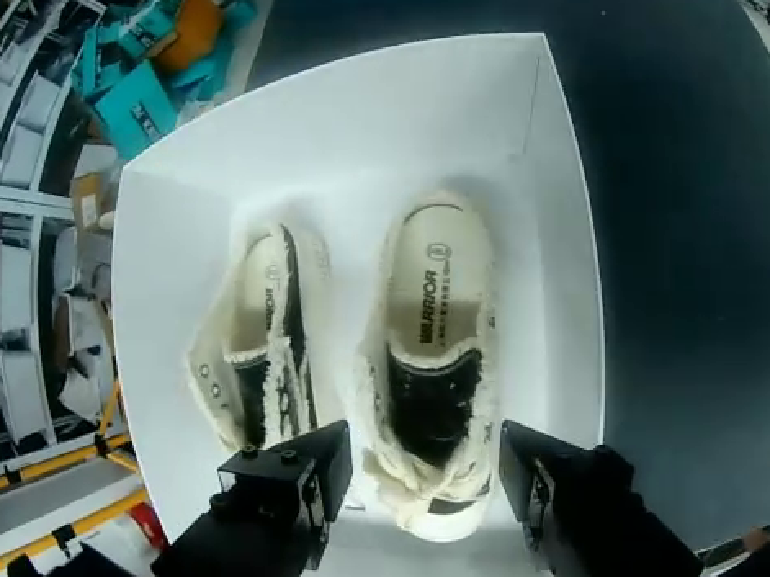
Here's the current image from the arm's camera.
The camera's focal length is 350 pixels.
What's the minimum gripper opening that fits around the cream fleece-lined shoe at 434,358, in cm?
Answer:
7.8 cm
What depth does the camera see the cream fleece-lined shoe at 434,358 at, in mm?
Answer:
188 mm
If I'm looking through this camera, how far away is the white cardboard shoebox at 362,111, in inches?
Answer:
7.3 in
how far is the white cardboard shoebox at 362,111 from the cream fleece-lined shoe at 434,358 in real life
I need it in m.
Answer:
0.153 m
